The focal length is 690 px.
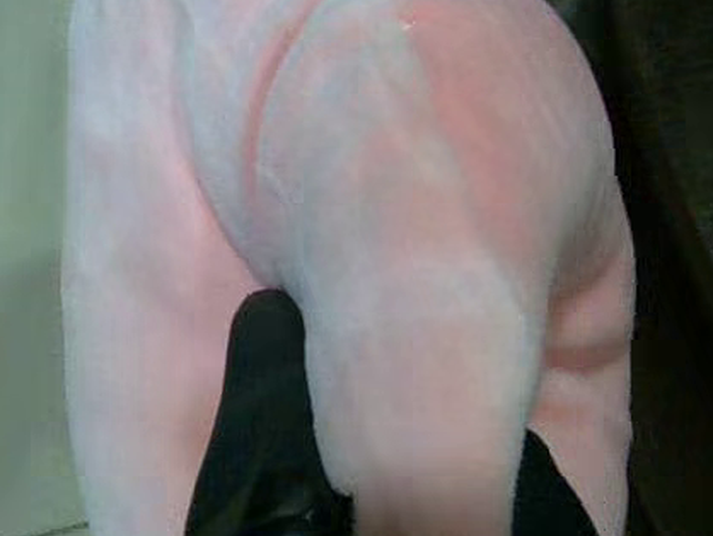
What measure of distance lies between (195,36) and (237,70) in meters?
0.017

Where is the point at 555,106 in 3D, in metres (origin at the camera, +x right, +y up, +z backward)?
(0.022, 0.018, -0.078)

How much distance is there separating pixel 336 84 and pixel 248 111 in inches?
0.75

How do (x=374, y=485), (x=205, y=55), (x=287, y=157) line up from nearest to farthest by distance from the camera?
(x=374, y=485) → (x=287, y=157) → (x=205, y=55)

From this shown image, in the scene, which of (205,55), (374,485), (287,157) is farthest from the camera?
(205,55)

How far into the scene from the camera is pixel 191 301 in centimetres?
10.7

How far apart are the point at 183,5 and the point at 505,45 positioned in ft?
0.184

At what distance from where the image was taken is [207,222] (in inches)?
4.20

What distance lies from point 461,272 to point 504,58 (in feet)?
0.097

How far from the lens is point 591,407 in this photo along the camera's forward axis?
0.118 meters

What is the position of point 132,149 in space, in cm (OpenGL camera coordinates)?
(-3.8, 2.0, -11.5)

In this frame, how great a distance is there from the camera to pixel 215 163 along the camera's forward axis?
9.8 cm

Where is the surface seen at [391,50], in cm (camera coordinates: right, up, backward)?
(0.4, 2.3, -7.3)

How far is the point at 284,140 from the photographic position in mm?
79

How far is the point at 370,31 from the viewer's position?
76 millimetres

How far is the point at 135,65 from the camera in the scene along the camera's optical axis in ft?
0.380

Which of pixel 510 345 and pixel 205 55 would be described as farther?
pixel 205 55

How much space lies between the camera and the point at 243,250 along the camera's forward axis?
10.1cm

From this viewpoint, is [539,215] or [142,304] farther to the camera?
[142,304]

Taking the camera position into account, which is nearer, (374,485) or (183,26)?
(374,485)

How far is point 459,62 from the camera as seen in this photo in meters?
0.074
